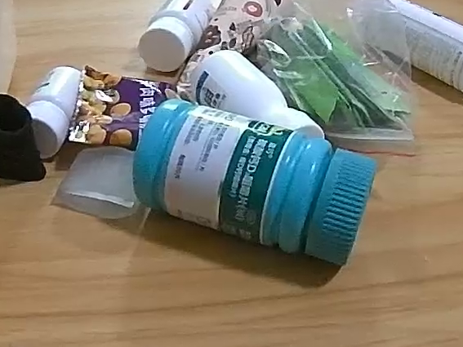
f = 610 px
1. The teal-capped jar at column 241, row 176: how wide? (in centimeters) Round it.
4 centimeters
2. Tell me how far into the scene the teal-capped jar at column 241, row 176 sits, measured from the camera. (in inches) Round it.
9 inches
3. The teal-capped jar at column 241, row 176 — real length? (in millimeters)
90 millimeters
